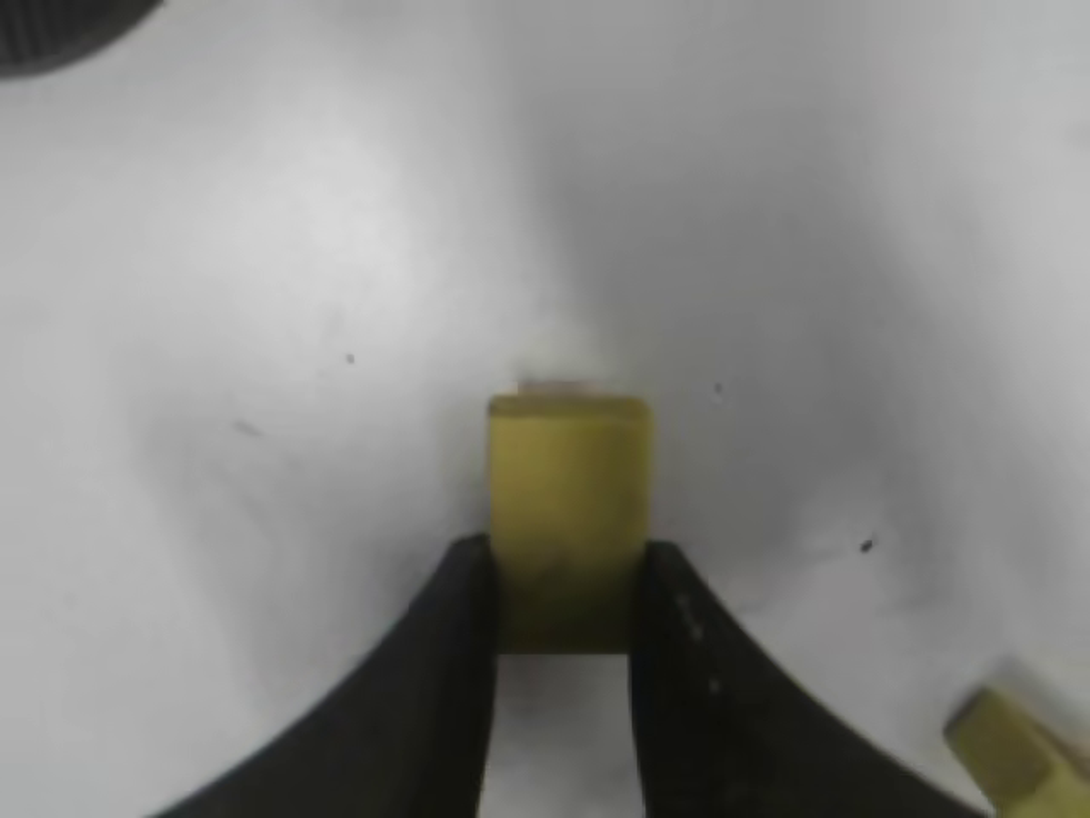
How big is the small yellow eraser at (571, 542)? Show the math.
Real size ≈ 3.8 cm
Edge pixels: (571, 392), (571, 651)
Size in the image = 651 − 392 = 259 px
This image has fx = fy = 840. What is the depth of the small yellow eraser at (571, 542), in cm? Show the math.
Depth = focal length × real size ÷ size in the image = 840 × 3.8 ÷ 259 = 12.3 cm
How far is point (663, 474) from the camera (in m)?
0.136
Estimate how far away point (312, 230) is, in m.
0.124
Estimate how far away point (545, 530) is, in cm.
11.8
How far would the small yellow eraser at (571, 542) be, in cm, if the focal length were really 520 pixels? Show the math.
Depth = focal length × real size ÷ size in the image = 520 × 3.8 ÷ 259 = 7.6 cm
